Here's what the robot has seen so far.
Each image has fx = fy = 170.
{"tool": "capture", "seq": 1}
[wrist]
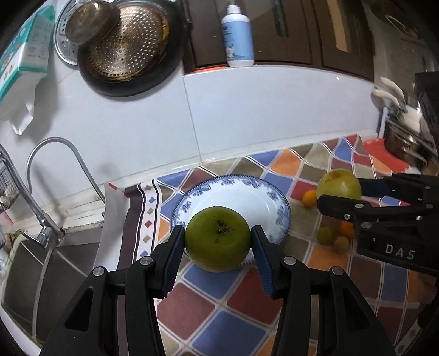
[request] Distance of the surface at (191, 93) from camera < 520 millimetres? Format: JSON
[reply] {"answer": true}
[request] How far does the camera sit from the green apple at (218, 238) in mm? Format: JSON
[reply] {"answer_mm": 101}
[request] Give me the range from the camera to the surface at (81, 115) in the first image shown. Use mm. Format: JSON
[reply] {"answer_mm": 259}
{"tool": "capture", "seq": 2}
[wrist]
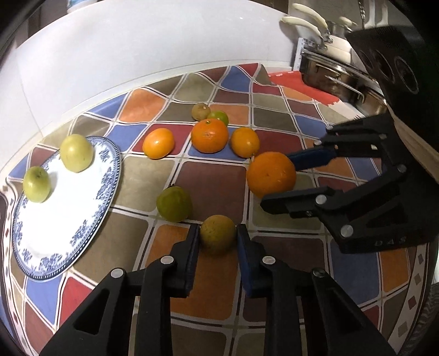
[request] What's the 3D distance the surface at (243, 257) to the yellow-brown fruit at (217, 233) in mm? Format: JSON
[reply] {"answer_mm": 25}
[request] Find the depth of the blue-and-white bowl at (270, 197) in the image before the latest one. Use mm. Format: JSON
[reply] {"answer_mm": 317}
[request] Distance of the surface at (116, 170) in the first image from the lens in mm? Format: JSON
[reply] {"answer_mm": 362}
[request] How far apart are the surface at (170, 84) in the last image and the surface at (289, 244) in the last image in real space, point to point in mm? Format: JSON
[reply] {"answer_mm": 307}
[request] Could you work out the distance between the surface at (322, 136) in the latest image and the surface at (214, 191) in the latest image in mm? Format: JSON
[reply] {"answer_mm": 208}
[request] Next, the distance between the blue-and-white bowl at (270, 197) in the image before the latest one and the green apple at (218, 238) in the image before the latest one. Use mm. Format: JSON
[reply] {"answer_mm": 240}
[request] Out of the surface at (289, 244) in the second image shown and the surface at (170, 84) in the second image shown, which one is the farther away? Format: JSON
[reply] {"answer": "surface at (170, 84) in the second image shown"}
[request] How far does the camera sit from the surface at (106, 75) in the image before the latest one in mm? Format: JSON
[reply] {"answer_mm": 203}
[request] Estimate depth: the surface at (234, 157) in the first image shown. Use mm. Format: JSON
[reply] {"answer_mm": 389}
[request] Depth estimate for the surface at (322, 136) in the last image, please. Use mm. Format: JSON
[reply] {"answer_mm": 229}
